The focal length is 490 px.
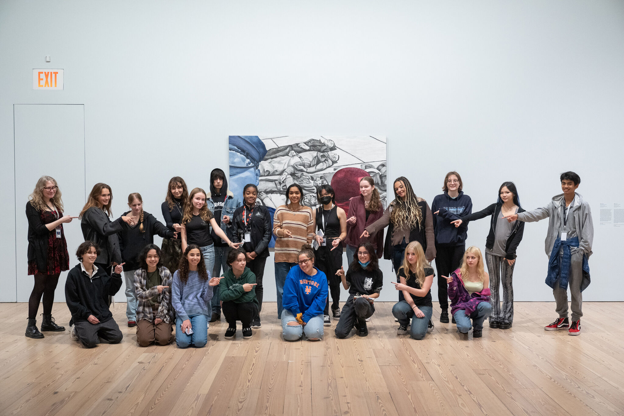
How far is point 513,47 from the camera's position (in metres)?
6.34

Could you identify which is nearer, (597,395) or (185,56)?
(597,395)

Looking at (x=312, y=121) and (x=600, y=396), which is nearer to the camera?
(x=600, y=396)

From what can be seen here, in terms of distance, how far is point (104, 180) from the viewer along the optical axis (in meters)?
6.27

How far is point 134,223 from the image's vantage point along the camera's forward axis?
16.6ft

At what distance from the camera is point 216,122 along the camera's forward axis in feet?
20.6

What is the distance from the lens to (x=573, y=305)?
4727 millimetres

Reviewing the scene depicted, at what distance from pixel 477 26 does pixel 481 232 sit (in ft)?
8.70

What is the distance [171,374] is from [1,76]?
4.85 metres

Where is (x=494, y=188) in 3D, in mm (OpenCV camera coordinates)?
(2362, -252, 6336)

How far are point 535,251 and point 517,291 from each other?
1.86ft

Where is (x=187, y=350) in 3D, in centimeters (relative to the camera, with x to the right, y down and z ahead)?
(-107, 123, 423)

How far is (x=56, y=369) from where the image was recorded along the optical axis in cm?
373

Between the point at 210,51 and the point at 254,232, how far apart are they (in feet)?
8.53

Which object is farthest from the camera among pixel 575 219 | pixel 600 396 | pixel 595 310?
pixel 595 310

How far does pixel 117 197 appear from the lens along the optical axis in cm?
627

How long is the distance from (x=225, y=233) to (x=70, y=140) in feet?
8.54

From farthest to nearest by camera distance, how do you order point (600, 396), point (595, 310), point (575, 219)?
point (595, 310) > point (575, 219) > point (600, 396)

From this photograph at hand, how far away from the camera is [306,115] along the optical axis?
6.29m

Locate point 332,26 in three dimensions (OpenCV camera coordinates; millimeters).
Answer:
(263, -2326, 6277)

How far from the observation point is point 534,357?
3.98 metres

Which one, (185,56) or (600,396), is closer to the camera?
(600,396)

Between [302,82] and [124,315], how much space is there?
3.56m
